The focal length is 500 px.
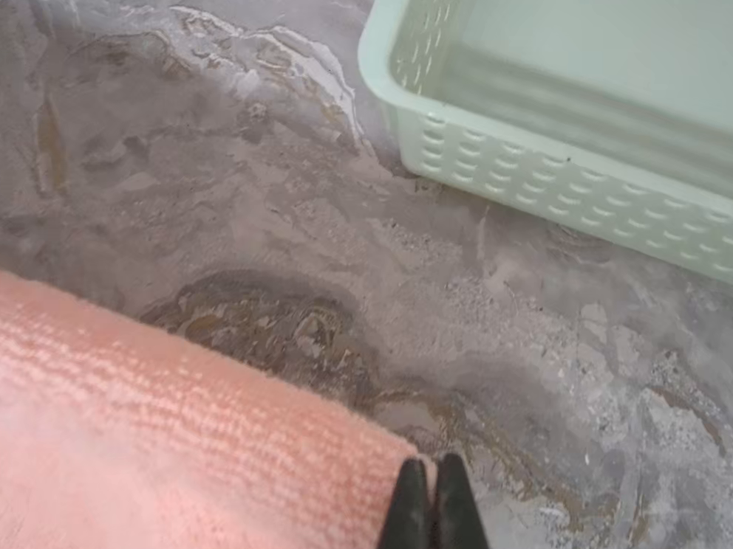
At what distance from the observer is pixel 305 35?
0.26m

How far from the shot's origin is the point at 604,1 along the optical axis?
0.24m

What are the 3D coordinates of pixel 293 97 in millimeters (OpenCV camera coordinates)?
(-36, -85, 250)

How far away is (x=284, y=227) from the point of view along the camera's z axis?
0.785 feet

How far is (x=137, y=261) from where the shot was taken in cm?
24.3

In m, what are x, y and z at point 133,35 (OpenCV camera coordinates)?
(-0.121, -0.119, 0.265)

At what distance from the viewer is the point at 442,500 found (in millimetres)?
84

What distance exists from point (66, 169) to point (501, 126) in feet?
0.69

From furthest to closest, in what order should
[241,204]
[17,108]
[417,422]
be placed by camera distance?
[17,108]
[241,204]
[417,422]

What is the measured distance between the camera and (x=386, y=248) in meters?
0.23

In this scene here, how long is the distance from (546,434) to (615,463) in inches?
1.21

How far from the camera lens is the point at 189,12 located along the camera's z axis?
0.867 ft

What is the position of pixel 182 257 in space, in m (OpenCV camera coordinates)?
(-0.082, -0.009, 0.242)

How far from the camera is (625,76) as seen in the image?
0.23 m

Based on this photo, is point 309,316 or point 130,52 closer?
point 309,316

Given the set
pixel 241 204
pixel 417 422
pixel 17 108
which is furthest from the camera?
pixel 17 108

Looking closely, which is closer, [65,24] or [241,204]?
[241,204]

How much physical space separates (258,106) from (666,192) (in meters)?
0.19

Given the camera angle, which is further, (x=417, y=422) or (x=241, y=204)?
(x=241, y=204)

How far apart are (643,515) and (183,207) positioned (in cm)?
23.8

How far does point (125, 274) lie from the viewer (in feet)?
0.80

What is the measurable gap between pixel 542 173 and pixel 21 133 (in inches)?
9.83

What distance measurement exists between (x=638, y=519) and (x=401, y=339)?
0.389 ft
